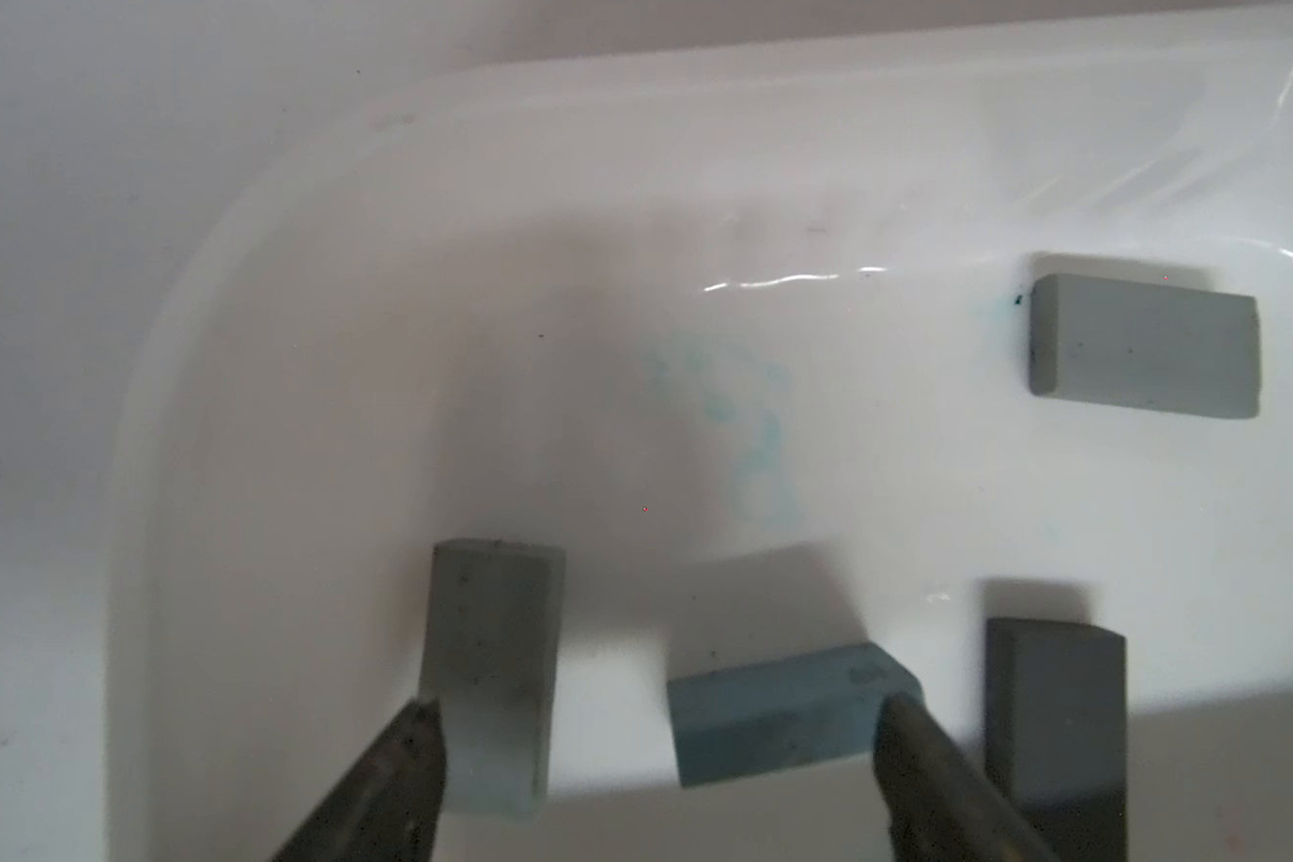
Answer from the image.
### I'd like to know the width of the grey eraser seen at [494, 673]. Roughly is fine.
24 mm

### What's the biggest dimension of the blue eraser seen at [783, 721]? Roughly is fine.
46 mm

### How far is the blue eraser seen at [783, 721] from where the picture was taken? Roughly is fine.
116 mm

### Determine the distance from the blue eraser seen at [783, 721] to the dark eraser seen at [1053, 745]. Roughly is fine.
55 mm

